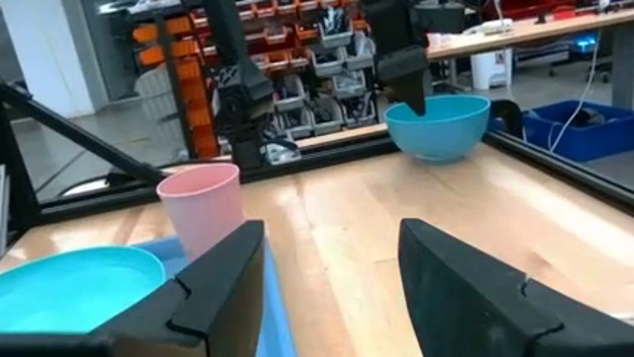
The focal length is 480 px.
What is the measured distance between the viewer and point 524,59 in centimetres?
465.1

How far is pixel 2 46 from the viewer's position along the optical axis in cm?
476.4

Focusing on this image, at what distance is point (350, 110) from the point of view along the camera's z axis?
247.6cm

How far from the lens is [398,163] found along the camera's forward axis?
728 mm

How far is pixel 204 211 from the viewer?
455 millimetres

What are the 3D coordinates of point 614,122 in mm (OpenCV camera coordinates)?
(1632, -315, 2692)

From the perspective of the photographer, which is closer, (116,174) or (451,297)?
(451,297)

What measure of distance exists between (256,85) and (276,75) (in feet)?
5.539

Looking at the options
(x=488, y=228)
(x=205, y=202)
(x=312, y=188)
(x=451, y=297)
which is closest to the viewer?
(x=451, y=297)

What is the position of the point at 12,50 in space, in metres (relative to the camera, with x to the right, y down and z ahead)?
(-3.294, -1.383, 4.803)

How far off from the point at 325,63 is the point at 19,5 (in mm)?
4200

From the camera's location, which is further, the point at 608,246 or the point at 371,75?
the point at 371,75

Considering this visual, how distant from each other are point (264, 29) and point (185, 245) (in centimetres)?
198.4

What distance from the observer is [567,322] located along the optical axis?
0.064 metres

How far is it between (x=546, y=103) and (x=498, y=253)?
10.751 ft

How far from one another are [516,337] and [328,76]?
2350 millimetres

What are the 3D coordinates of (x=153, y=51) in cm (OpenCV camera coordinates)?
(-94.8, -73.1, 263.4)

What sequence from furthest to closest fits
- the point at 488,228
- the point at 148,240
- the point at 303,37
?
the point at 303,37
the point at 148,240
the point at 488,228

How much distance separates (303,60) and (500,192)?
6.116ft

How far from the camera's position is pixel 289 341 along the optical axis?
1.134ft

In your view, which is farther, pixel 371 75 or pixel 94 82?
pixel 94 82

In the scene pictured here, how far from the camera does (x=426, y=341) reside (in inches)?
3.67

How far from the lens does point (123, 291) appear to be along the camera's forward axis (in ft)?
1.570
